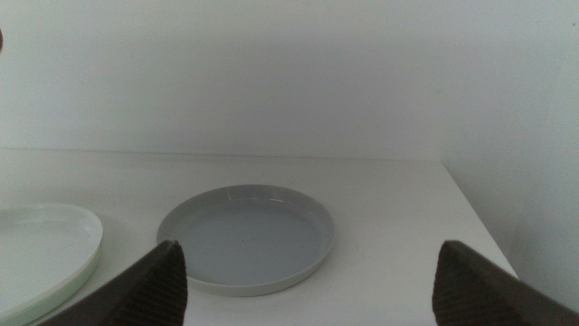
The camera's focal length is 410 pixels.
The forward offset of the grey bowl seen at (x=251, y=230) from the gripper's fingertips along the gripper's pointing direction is 307 mm.
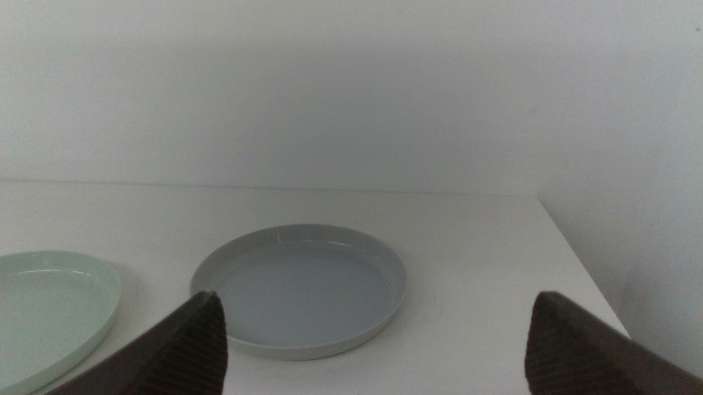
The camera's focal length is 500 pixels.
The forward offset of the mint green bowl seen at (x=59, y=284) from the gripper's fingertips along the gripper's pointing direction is 284 mm.
